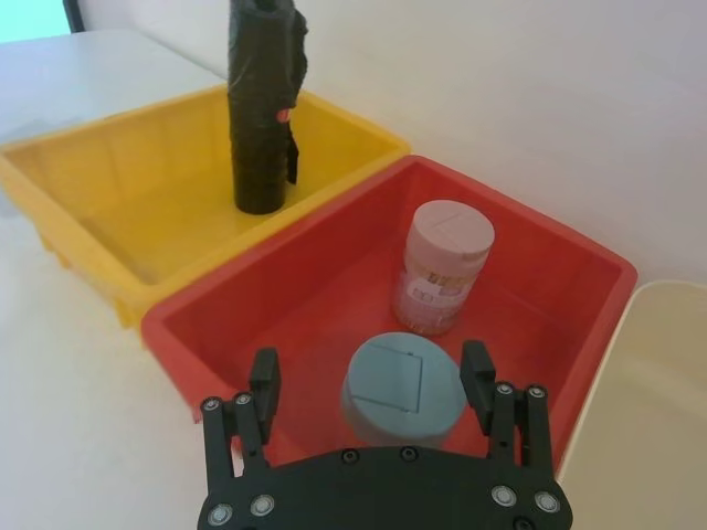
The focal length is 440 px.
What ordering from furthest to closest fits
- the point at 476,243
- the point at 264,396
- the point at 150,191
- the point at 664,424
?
the point at 150,191, the point at 664,424, the point at 476,243, the point at 264,396

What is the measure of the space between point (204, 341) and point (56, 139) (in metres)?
0.186

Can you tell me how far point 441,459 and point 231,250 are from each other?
164 mm

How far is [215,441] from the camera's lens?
0.445 ft

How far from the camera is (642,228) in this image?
330mm

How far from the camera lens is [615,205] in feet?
1.099

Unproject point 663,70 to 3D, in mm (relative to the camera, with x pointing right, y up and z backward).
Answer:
(197, 125, -276)

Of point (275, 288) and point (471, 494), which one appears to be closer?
point (471, 494)

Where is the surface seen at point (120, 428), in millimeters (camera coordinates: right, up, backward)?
(-126, -88, -231)

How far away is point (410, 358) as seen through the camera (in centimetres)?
18.2

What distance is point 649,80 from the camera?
283 millimetres

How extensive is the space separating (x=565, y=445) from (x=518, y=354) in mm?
126

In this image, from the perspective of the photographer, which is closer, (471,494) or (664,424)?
(471,494)

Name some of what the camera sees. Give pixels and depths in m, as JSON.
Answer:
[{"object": "grey-blue lidded jar", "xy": [400, 387], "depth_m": 0.173}]

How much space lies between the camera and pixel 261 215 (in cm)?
36.9

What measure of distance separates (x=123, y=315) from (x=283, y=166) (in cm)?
16.1

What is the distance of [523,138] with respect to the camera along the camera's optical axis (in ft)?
1.164

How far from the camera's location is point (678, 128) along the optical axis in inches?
11.24
